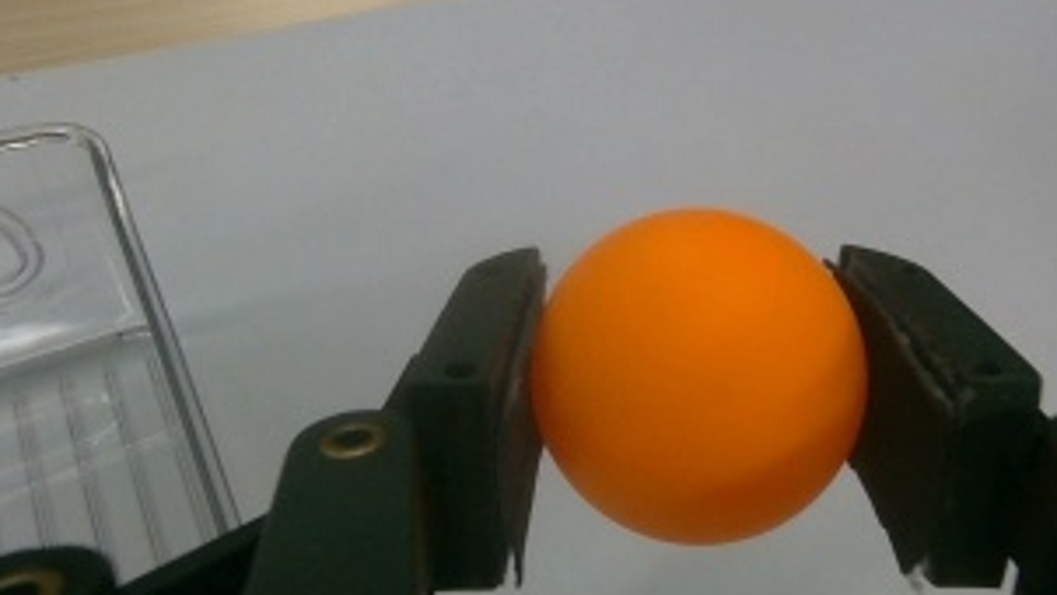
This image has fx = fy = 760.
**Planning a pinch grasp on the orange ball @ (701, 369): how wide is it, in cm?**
The orange ball @ (701, 369): about 3.4 centimeters.

